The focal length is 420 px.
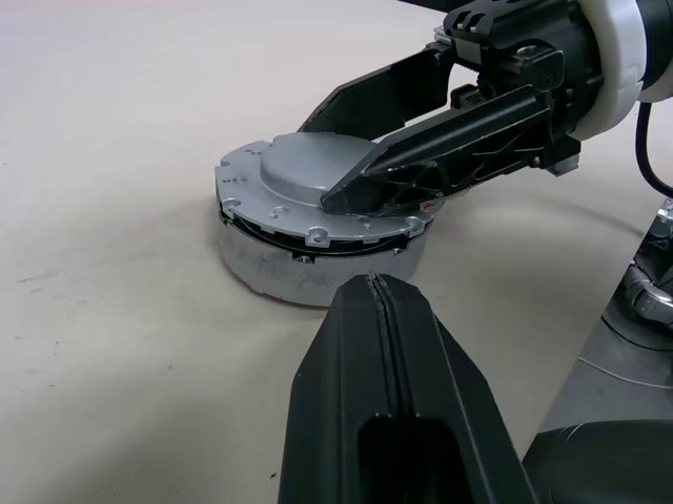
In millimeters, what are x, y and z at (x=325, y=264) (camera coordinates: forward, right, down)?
(136, -4, 3)

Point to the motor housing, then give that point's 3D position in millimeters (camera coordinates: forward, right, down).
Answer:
[270,275], at (145, -23, 8)

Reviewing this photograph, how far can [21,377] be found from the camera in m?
0.118

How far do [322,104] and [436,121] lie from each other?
0.067m

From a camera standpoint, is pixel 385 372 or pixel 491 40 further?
pixel 491 40

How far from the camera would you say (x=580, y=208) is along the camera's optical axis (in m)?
0.227

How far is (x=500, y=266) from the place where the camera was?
182 millimetres

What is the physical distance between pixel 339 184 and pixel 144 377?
8.3 cm

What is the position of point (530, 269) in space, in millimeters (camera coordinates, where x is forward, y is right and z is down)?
(184, 86, 7)

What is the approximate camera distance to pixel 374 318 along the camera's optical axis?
71 millimetres

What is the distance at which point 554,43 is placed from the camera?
0.416ft

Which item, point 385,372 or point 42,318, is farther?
point 42,318

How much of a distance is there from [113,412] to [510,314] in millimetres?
139

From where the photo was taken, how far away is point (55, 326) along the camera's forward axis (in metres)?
0.131

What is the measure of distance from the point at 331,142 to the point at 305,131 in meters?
0.016

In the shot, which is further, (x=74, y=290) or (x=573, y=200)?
(x=573, y=200)

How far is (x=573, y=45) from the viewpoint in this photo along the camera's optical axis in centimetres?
12.8

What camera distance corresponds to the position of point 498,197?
221mm
